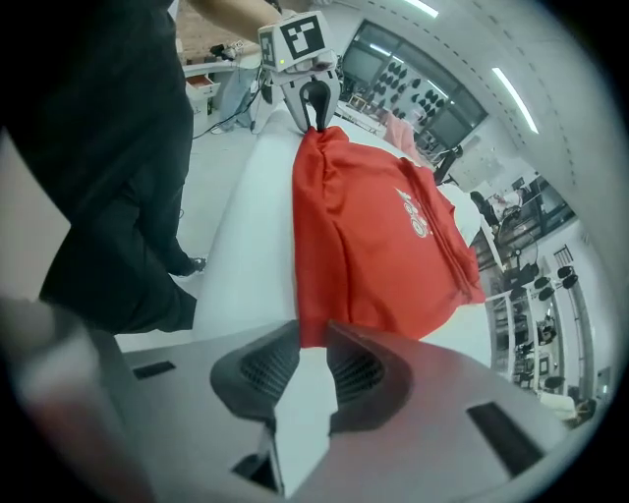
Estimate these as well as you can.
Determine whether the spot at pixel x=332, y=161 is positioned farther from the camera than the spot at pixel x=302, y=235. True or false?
True
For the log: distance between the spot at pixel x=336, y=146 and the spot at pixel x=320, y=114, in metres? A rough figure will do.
0.07 m
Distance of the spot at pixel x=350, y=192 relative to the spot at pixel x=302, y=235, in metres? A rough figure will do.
0.11 m
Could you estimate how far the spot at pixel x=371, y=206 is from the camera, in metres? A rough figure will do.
0.20 m
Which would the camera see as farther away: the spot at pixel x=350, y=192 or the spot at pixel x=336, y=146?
The spot at pixel x=336, y=146
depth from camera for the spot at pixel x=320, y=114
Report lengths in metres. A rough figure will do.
0.21 m
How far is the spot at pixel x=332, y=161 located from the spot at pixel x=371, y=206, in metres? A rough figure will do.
0.09 m
